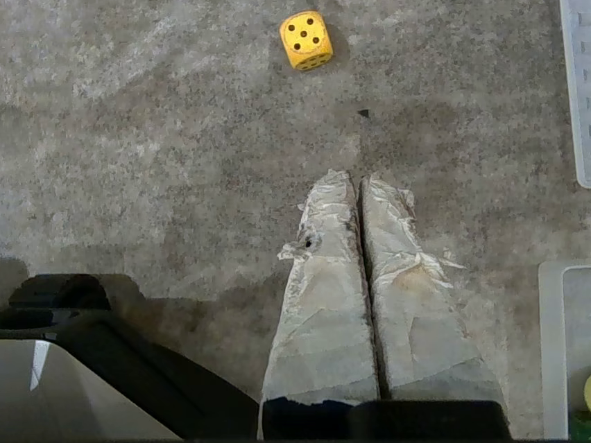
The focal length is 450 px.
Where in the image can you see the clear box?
(550,351)

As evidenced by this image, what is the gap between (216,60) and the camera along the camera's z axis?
0.56 m

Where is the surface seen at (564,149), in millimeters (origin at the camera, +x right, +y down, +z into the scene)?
(326, -87, 521)

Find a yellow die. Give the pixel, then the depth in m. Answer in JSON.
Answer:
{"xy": [306, 40], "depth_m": 0.495}

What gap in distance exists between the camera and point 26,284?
20.33 inches

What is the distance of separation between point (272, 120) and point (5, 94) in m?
0.35

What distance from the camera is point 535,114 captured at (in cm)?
52.1

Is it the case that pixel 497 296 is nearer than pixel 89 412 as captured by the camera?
No

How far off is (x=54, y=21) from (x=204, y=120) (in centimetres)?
23.1

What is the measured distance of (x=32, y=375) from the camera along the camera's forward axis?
0.34 meters

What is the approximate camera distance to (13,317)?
0.38 meters

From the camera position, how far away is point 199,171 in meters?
0.57

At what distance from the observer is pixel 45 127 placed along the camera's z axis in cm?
58.8

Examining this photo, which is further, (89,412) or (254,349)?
(254,349)

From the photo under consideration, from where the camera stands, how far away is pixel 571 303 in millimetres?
536

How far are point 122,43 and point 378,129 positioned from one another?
340 millimetres

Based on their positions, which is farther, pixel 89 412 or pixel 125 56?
pixel 125 56

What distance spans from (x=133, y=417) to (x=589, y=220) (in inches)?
21.06

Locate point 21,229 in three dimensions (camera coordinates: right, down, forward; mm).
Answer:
(-361, 10, 603)
